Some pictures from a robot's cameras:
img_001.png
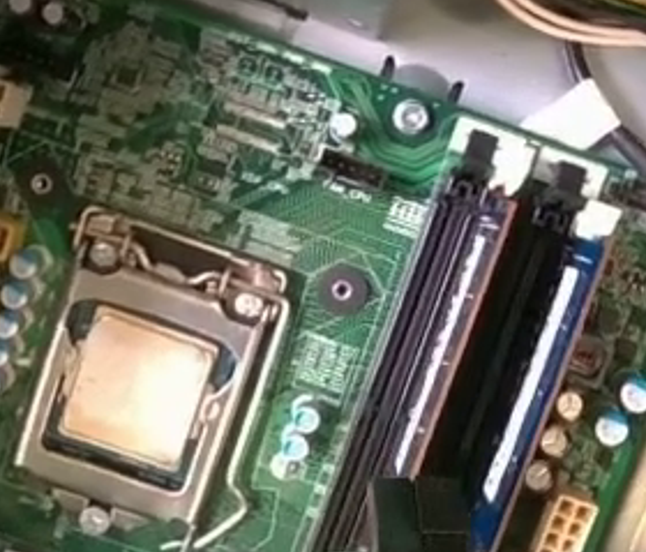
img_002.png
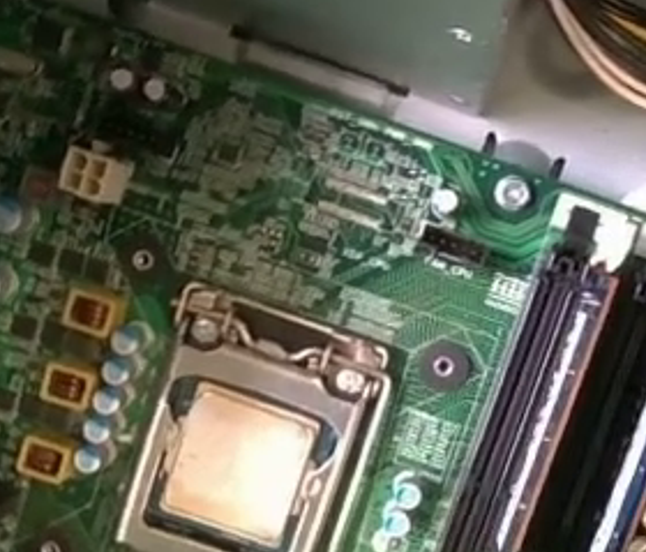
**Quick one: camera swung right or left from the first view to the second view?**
left

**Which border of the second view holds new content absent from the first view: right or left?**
left

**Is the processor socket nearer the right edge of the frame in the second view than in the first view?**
yes

